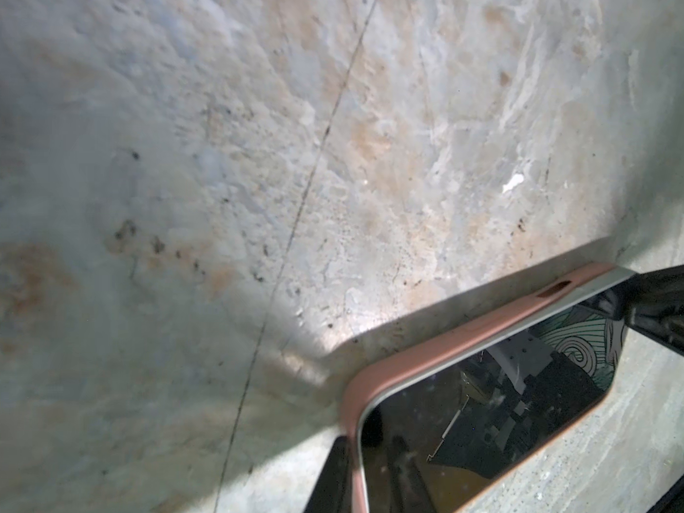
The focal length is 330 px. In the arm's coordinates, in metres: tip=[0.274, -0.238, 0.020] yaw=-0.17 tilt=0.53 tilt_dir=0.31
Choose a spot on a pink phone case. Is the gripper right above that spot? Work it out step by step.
Pink phone case: at (409, 366)
Spot straight below the gripper: (364, 453)
Gap right in the picture ≈ 0.017 m
Gap up in the picture ≈ 0.020 m
Picture right, in the arm's axes = (cos(yaw), sin(yaw)) = (cos(-0.17), sin(-0.17)) = (0.986, -0.169)
Picture up, in the arm's axes = (-sin(yaw), cos(yaw)) = (0.169, 0.986)
Move = gap right × picture right + gap up × picture up = 0.017 × (0.986, -0.169) + 0.020 × (0.169, 0.986) = (0.020, 0.017) m
New position = tip + move = (0.274, -0.238) + (0.020, 0.017) = (0.294, -0.221) m
Length of the move = √(0.020² + 0.017²) = 0.026 m
Lined up (within 0.02 m)? 0.026 ≥ 0.02, so no
